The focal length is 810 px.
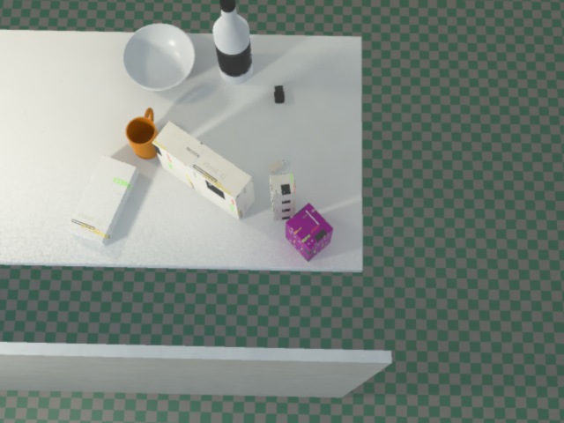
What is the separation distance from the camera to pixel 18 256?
174.6cm

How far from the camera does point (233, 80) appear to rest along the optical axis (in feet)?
6.020

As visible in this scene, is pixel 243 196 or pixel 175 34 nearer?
pixel 243 196

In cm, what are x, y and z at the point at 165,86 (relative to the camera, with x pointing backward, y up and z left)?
(-183.4, 28.3, 26.5)

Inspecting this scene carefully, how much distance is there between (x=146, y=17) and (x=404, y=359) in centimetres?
144.5

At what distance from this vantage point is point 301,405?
2.443 metres

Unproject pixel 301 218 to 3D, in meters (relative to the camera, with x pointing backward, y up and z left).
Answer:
(-1.639, -0.013, -0.040)

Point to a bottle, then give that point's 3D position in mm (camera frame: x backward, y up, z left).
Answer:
(233, 44), at (-1671, 345, 101)

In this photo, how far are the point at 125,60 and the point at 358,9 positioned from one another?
3.986 ft

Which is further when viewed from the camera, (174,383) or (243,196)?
(174,383)

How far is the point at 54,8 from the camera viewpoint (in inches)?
110.53

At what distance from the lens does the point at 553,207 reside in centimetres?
261.0

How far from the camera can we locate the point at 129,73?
1.814 meters

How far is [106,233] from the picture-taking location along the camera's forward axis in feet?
5.649

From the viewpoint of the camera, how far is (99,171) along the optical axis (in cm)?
175.8

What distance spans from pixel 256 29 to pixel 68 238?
4.238 feet

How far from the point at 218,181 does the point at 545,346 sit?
1.367 meters

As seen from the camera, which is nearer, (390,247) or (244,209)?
(244,209)
